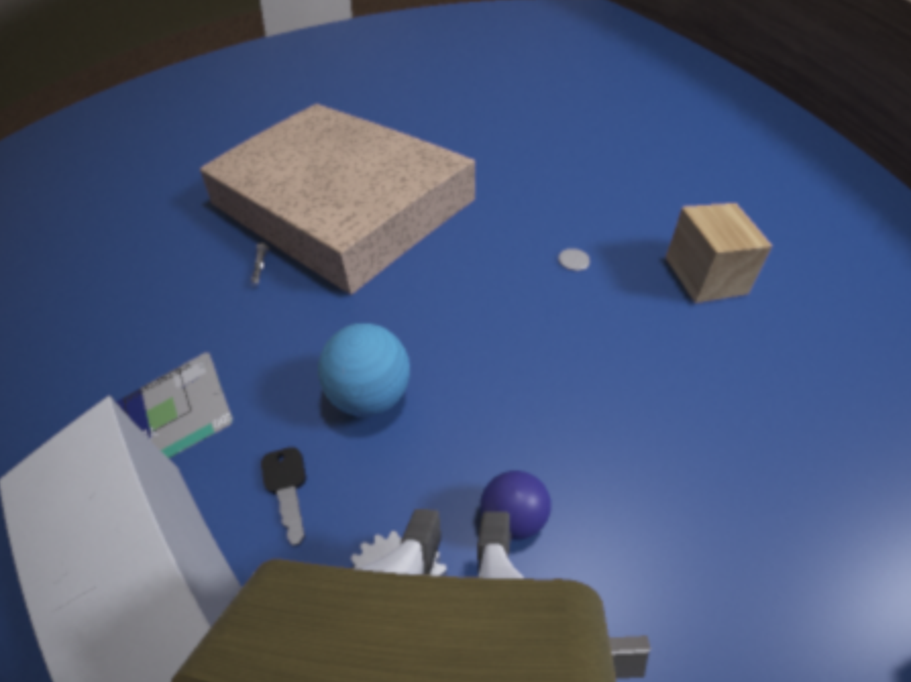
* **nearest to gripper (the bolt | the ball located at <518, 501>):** the ball
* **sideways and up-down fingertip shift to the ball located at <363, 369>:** left 5 cm / up 4 cm
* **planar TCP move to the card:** left 16 cm / up 2 cm
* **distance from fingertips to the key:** 9 cm
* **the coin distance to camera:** 32 cm
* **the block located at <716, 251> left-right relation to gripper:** right
